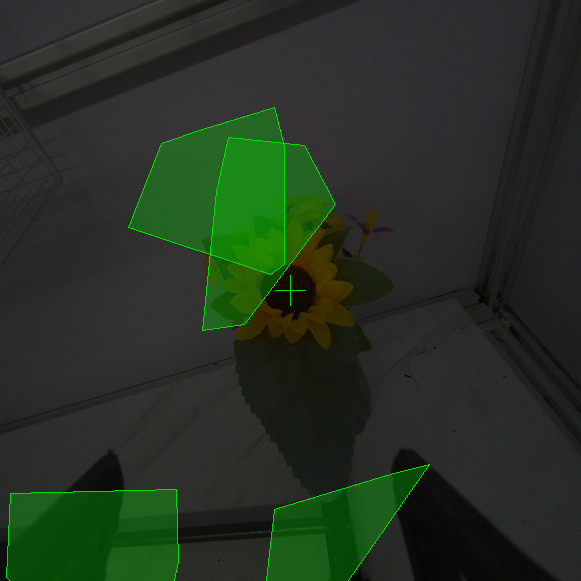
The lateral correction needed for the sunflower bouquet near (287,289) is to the right.
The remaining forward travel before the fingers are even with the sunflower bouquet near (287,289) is 12 cm.
